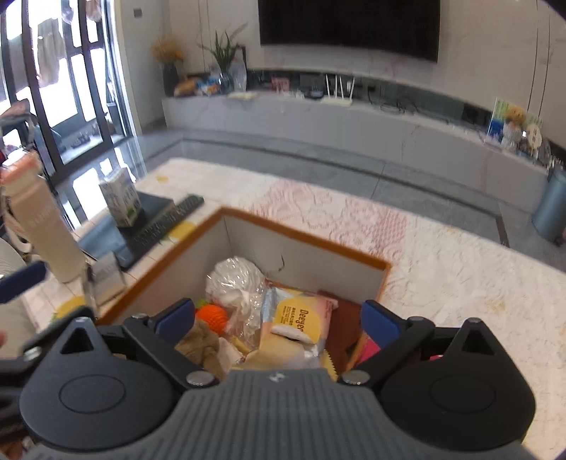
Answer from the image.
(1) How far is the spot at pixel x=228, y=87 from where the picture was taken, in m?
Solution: 1.803 m
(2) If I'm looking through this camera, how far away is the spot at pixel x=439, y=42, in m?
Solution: 1.026 m
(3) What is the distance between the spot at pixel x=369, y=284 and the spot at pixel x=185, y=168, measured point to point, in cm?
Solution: 54.5 cm
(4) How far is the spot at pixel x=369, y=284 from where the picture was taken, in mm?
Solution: 255 mm
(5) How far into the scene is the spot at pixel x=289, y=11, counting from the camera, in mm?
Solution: 1246 mm
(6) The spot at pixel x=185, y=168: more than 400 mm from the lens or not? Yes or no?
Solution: yes
